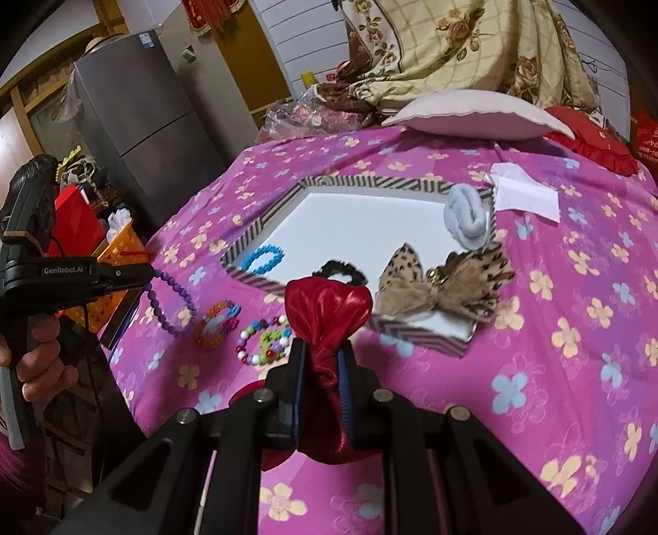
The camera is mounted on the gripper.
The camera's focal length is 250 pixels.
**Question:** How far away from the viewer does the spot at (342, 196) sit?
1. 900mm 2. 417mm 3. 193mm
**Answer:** 2. 417mm

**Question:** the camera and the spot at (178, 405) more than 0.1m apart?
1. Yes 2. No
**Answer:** 1. Yes

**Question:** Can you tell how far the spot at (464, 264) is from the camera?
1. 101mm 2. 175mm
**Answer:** 2. 175mm

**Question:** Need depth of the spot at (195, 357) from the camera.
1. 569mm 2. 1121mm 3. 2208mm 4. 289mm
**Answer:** 4. 289mm

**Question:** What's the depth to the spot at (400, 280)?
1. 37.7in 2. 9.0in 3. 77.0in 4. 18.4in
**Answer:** 2. 9.0in

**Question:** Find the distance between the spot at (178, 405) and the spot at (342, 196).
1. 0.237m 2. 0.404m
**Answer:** 2. 0.404m

